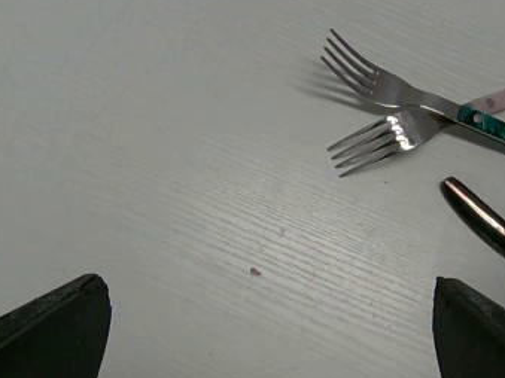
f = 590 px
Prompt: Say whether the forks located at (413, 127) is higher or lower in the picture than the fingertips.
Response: The forks located at (413, 127) is higher in the picture.

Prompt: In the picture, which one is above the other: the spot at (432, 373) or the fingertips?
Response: The fingertips appear above the spot at (432, 373) in the picture.

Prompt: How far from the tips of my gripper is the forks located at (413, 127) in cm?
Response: Distance is 25.4 cm.

